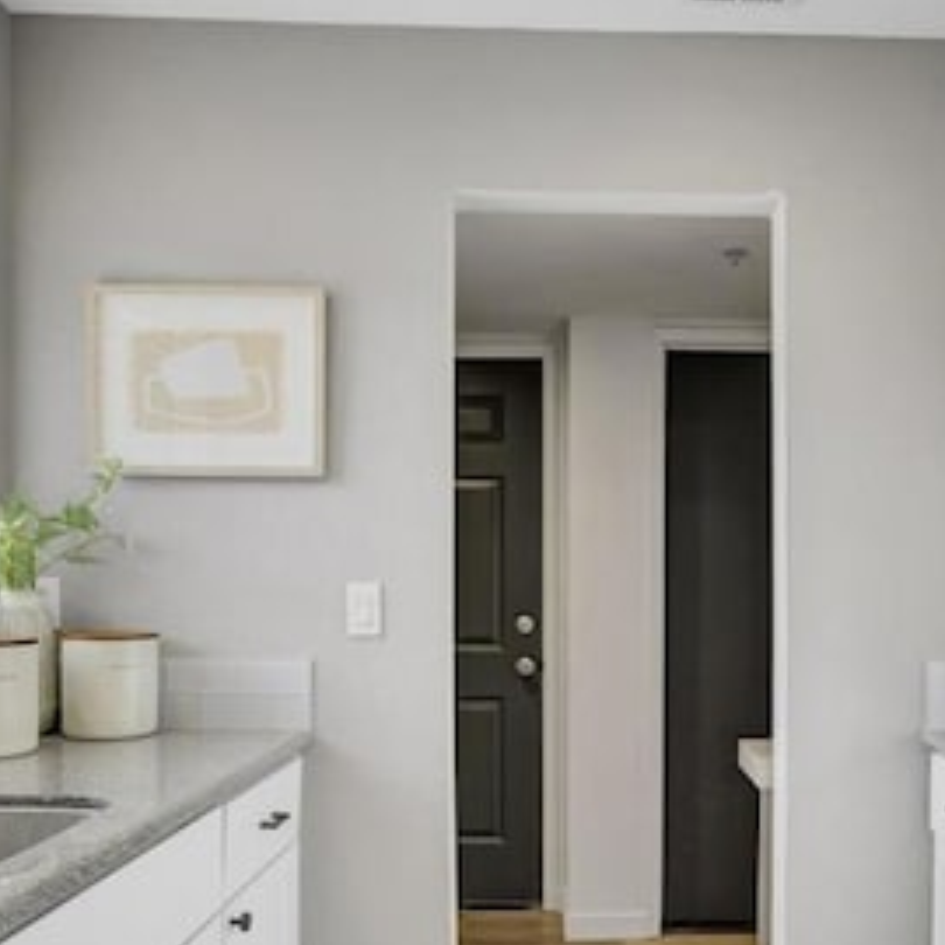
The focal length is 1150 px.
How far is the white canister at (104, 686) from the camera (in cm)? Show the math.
Edge pixels: (110, 630), (110, 742)
Real size ≈ 20.9 cm
Size in pixels = 742 - 630 = 112 px
Depth = focal length * real size / size in pixels = 1150 * 20.9 / 112 = 214.6 cm
